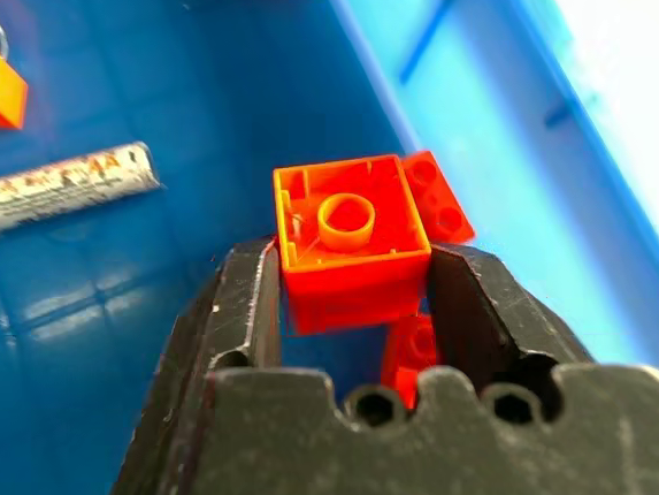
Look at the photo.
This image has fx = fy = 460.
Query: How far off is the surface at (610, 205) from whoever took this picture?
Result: 8.5 centimeters
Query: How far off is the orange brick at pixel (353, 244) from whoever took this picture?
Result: 10.2 centimeters
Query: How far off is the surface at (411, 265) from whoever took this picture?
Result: 9.9 centimeters
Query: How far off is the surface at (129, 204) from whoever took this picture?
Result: 13.1 centimeters
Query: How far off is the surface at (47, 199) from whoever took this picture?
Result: 12.2 centimeters
